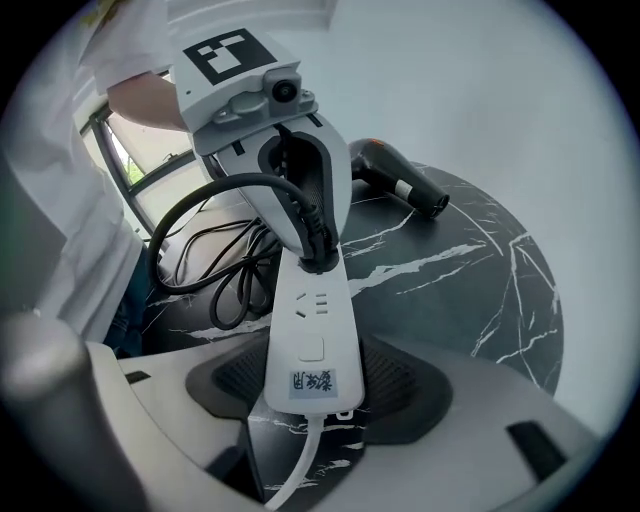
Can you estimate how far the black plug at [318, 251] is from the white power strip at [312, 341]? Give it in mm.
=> 57 mm
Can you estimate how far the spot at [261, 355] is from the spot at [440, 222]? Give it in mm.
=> 266 mm
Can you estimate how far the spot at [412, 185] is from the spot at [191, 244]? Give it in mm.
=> 374 mm
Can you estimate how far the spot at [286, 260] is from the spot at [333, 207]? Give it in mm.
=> 49 mm
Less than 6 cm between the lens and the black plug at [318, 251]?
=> No
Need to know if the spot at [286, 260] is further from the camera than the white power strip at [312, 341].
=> Yes
